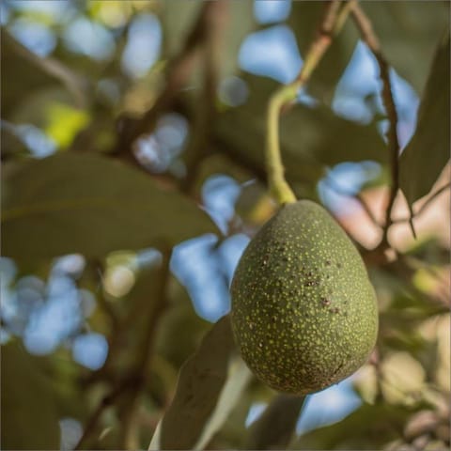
**Question:** Tell me which of the spot at pixel [312, 171] and the twig at pixel [389, 110] sits nearer to the lens. Answer in a sentence.
**Answer:** The twig at pixel [389, 110] is closest.

**Question:** Under 100 centimeters from the camera, the green avocado fruit? Reply YES or NO.
**Answer:** YES

**Question:** Tell me how far into the scene the spot at pixel [362, 318] sits, measured from the camera. Tell me briefly.
**Answer:** Maybe 70.7 centimeters.

